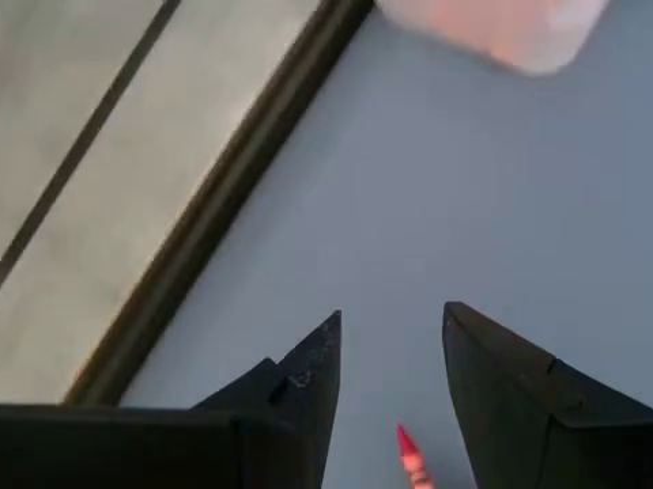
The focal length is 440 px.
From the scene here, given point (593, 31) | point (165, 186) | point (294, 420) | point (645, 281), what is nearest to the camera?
point (294, 420)

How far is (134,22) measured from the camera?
1542 mm

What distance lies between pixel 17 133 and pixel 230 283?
1765 mm

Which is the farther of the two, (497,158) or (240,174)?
(240,174)

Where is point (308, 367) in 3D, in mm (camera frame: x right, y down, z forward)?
(-3, 20, 71)

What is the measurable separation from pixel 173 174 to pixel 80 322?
51.8cm

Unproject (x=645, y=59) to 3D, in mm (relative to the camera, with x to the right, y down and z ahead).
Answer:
(150, -87, 201)

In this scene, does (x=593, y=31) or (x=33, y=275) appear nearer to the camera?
(x=593, y=31)

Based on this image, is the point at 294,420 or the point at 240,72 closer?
the point at 294,420

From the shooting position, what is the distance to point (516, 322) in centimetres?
19.3

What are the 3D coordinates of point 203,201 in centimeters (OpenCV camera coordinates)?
(-6.7, -2.3, 24.5)

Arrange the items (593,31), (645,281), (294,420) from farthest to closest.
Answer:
(593,31) → (645,281) → (294,420)

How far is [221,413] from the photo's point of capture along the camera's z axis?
37 millimetres

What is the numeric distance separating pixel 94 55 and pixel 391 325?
174.3cm

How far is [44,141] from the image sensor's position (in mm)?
1546

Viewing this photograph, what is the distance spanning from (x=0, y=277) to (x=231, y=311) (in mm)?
1595

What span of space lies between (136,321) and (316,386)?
0.203m

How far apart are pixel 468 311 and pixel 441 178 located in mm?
133

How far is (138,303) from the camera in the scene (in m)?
0.244

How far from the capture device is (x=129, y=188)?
1379mm

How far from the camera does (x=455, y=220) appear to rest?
212mm

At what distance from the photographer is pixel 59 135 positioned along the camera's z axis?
5.014 feet

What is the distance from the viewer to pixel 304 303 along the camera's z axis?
228 millimetres
